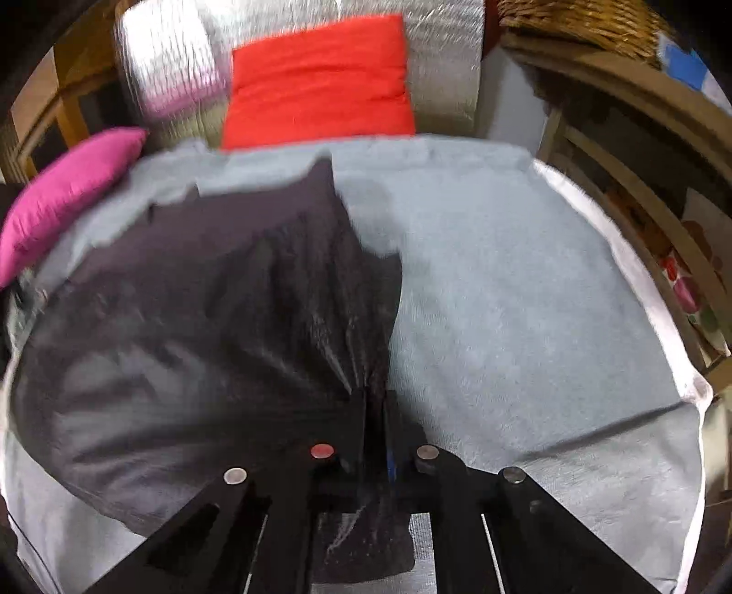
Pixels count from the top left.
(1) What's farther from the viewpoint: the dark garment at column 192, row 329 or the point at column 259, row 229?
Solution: point at column 259, row 229
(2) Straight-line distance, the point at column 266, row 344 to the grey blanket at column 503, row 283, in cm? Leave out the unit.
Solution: 17.8
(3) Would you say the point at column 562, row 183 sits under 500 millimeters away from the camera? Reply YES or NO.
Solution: YES.
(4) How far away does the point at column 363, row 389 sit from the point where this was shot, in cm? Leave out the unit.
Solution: 11.6
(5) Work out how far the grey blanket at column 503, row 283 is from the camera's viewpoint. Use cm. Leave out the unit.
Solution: 20.6
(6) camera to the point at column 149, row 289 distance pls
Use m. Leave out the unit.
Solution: 0.169
